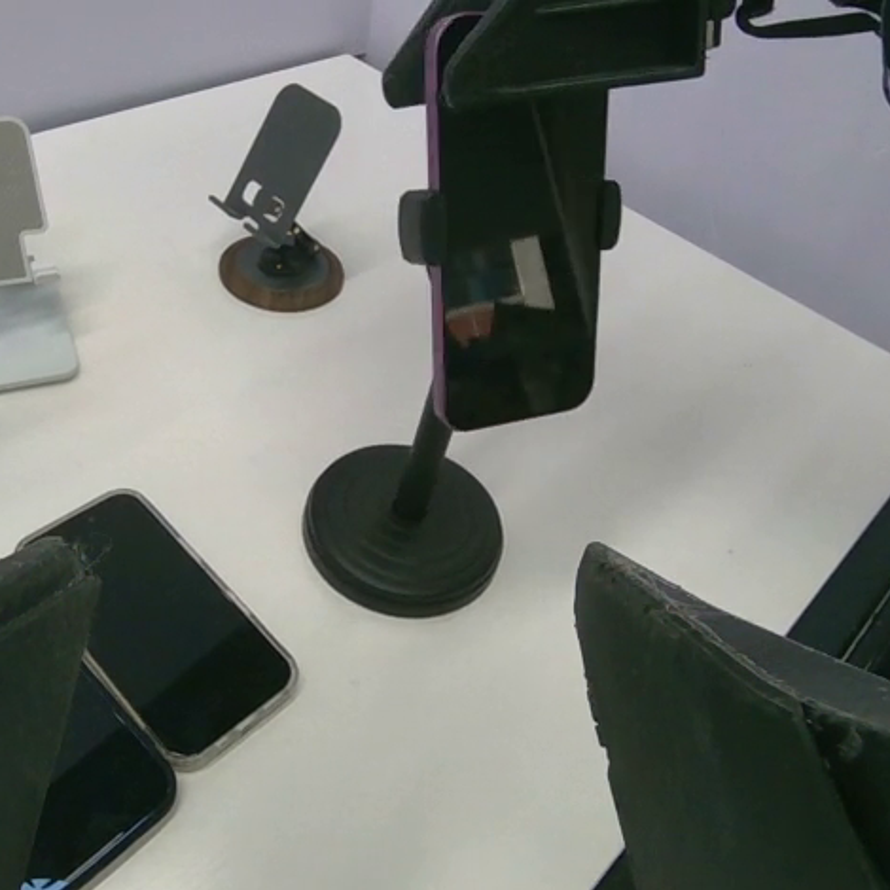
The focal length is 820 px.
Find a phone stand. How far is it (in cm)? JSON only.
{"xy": [279, 266], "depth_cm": 60.8}
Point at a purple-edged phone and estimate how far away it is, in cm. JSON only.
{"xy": [512, 313], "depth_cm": 30.7}
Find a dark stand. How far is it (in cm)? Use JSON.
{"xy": [400, 512], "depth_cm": 45.5}
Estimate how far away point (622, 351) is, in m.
0.614
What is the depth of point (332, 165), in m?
0.744
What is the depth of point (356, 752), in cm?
38.0
